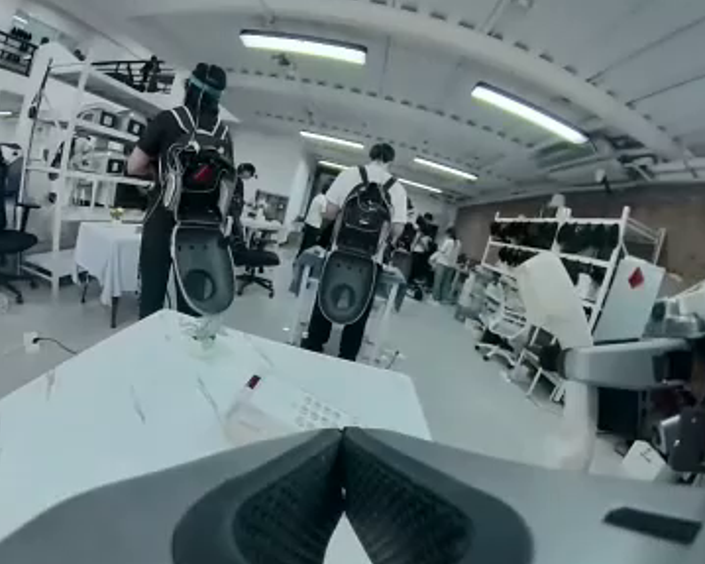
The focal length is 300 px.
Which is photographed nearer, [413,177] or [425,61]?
[425,61]

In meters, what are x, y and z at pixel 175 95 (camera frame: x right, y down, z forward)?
(-2.411, -2.603, 3.337)

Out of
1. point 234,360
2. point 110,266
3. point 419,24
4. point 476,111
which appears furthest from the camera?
point 476,111

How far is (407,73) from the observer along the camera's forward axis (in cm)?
295.3

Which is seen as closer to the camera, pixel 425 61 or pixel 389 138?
pixel 425 61

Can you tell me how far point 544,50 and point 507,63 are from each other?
0.361 m

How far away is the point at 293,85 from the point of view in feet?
12.469

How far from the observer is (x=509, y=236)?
437.3 centimetres

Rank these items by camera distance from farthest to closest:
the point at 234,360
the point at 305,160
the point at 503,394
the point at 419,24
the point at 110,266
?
the point at 305,160 → the point at 503,394 → the point at 419,24 → the point at 110,266 → the point at 234,360

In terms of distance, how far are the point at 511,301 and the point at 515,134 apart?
2310 mm

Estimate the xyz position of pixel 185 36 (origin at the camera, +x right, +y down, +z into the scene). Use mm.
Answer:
(-1964, -2968, 2667)

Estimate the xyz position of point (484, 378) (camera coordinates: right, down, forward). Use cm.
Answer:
(129.6, 93.8, 269.2)

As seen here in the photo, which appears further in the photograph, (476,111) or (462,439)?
(476,111)

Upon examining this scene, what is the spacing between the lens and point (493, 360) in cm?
324.5

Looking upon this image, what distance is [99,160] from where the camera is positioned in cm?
211.9

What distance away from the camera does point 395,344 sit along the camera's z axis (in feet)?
9.650

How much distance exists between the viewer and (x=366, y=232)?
1668 mm

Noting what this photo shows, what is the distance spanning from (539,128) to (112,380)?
4.397 meters

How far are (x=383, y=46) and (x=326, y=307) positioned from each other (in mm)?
2659

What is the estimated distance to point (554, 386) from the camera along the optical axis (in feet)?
9.300

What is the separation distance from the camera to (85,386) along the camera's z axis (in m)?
0.372

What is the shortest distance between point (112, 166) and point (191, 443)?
10.171 ft

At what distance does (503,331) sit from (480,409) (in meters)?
1.383
